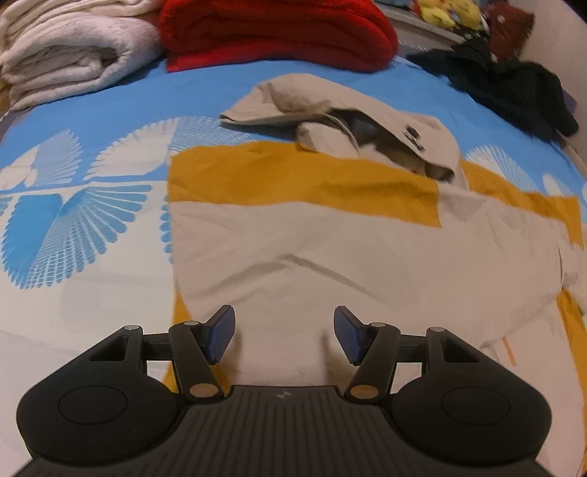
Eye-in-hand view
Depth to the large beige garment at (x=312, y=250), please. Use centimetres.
Approximately 25.4 cm
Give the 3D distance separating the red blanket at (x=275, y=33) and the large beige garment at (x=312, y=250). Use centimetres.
Approximately 55.3 cm
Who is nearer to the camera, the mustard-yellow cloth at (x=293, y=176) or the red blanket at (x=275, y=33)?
The mustard-yellow cloth
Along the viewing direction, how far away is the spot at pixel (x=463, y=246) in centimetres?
Approximately 28.8 cm
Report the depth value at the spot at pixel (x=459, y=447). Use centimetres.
Approximately 3.5 cm
